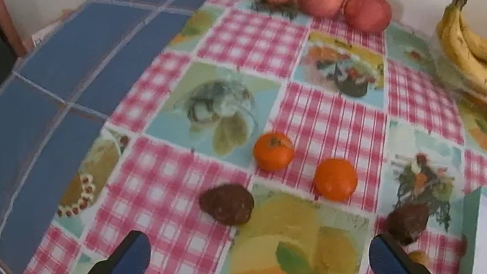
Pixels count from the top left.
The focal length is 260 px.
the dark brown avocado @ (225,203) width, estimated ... 4.5 cm
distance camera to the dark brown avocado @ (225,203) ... 19.8 cm
